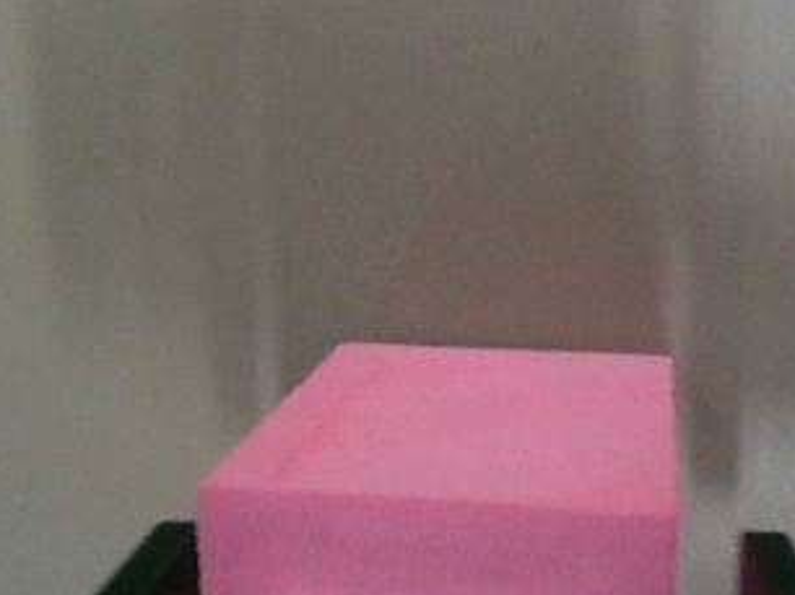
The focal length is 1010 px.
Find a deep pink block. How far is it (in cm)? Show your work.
Pixel: (440, 531)
Edge pixels: (203, 584), (671, 584)
Size in the image = 671 - 203 = 468 px
True size ~ 5.7 cm
Depth = focal length * true size / size in the image = 1010 * 5.7 / 468 = 12.3 cm
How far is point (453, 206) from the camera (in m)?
0.175
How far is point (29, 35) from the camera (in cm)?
18.9
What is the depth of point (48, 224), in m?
0.195
